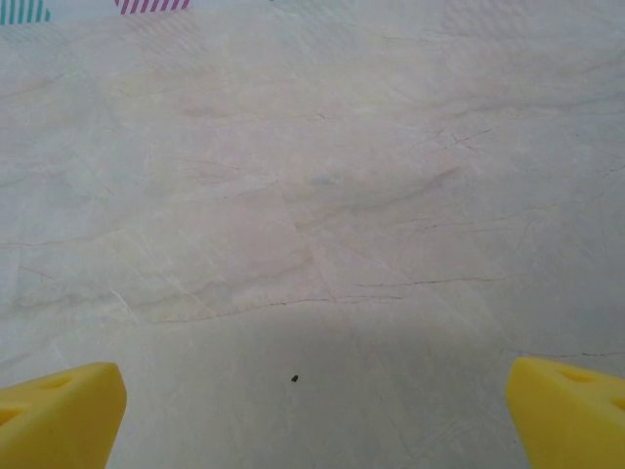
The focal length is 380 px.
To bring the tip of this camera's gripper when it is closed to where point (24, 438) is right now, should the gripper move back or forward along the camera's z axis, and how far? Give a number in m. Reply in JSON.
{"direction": "back", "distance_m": 0.030}

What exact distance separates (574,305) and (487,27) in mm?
237

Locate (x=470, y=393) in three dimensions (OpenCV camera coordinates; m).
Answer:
(0.060, 0.058, 0.140)

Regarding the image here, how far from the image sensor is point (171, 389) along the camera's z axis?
0.156 metres

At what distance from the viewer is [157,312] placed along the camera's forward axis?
0.588 feet

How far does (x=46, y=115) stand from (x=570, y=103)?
375 mm

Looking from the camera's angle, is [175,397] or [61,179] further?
[61,179]

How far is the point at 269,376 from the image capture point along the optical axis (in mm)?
154

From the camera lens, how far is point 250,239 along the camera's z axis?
0.198 m

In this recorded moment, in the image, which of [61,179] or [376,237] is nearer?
[376,237]

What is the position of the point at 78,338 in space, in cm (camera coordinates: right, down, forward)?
(-10.6, 4.8, 17.7)

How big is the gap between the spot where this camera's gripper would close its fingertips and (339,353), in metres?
0.066

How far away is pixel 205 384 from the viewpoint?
0.511ft

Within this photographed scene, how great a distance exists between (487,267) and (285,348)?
96mm

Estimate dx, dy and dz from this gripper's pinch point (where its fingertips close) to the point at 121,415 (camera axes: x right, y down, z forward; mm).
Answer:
(-47, 9, 1)

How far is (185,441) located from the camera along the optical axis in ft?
0.471

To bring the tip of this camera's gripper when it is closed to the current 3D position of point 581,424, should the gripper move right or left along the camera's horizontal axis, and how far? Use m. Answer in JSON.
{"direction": "right", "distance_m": 0.048}

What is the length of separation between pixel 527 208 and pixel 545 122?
0.231ft

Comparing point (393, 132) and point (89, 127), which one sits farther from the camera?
point (89, 127)

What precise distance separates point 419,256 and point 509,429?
76 millimetres

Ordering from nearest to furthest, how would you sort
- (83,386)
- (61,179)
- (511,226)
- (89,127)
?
(83,386) < (511,226) < (61,179) < (89,127)

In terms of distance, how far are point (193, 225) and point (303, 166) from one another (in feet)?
0.233

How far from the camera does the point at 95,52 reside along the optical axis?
0.364 m

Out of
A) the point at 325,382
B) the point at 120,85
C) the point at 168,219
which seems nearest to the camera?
the point at 325,382

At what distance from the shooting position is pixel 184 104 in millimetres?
285

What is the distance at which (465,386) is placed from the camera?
142mm

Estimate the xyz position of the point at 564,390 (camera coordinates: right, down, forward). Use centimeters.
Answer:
(4.9, 3.0, 7.3)
